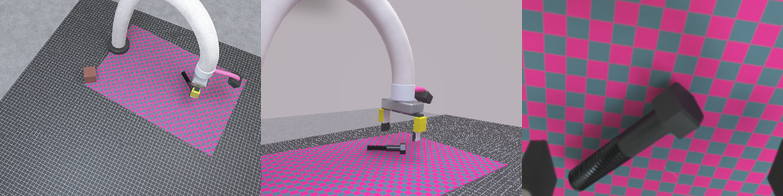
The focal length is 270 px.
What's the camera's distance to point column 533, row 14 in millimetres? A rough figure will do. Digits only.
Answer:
125
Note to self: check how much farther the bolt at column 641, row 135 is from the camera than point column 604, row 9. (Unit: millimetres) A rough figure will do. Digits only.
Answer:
25
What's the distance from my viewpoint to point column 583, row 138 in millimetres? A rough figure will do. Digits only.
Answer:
178
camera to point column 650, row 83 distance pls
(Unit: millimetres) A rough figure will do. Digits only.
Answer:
151
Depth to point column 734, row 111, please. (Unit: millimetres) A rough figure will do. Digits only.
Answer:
164
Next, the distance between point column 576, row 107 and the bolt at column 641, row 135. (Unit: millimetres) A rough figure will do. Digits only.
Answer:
44
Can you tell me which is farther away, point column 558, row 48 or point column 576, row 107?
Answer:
point column 576, row 107
